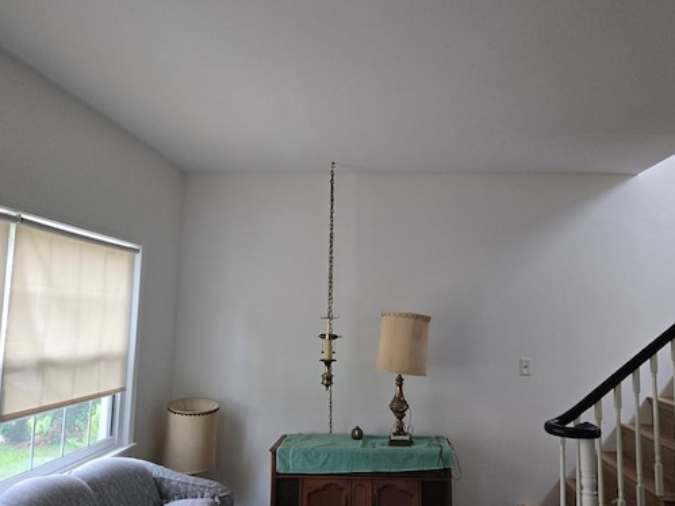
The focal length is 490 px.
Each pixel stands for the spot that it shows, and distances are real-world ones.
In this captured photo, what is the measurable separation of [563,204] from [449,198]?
86 cm

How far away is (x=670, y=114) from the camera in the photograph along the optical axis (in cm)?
256

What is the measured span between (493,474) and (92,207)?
3169 millimetres

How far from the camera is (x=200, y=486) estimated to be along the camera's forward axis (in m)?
2.67

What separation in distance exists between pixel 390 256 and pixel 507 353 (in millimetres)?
1139

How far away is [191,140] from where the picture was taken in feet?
10.6

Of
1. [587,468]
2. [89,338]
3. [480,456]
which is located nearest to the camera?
[587,468]

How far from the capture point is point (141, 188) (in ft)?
10.9

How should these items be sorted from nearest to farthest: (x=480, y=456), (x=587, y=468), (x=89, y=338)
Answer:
(x=587, y=468) < (x=89, y=338) < (x=480, y=456)

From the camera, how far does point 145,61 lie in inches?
88.0

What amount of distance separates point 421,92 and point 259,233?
1870 millimetres

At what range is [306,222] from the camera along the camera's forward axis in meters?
3.84

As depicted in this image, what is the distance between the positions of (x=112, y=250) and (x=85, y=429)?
1.06m

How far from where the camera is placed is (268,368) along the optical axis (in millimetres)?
3729

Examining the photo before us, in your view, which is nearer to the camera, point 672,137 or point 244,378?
point 672,137

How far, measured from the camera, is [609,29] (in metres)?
1.85

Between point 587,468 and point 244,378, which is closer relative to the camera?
point 587,468

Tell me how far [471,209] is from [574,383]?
1497mm

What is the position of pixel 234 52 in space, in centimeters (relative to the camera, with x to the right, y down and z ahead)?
(-43, -85, 213)

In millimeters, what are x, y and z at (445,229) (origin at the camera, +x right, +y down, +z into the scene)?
(833, -179, 3751)

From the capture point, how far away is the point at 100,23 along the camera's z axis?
196cm

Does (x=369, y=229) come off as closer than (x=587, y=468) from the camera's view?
No

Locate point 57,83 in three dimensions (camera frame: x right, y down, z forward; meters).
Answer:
(-1.36, -0.83, 2.50)
